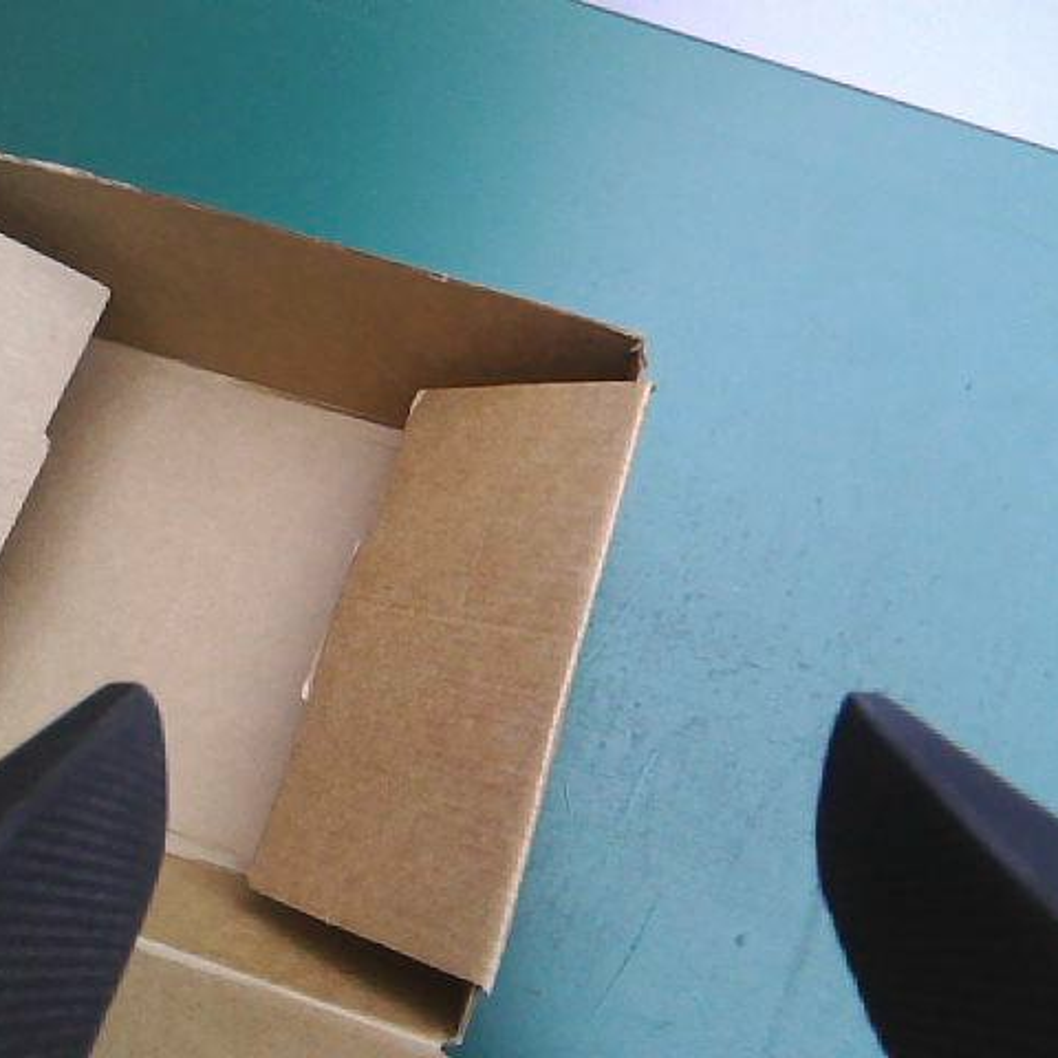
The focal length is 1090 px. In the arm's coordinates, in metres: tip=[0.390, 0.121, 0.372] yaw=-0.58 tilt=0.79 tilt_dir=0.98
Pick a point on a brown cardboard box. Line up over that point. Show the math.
Brown cardboard box: pixel (298, 490)
Spot straight below the gripper: (468, 890)
Error right in the image ≈ -0.073 m
Error up in the image ≈ 0.158 m
Image right, in the arm's axes = (cos(yaw), sin(yaw)) = (cos(-0.58), sin(-0.58)) = (0.836, -0.548)
Image up, in the arm's axes = (-sin(yaw), cos(yaw)) = (0.548, 0.836)
Move = error right * image right + error up * image up = -0.073 * (0.836, -0.548) + 0.158 * (0.548, 0.836) = (0.026, 0.172) m
Goal = tip + move = (0.390, 0.121) + (0.026, 0.172) = (0.416, 0.293) m
Length of the move = sqrt(0.026^2 + 0.172^2) = 0.174 m
Already lined up (within 0.02 m)? 0.174 >= 0.02, so no
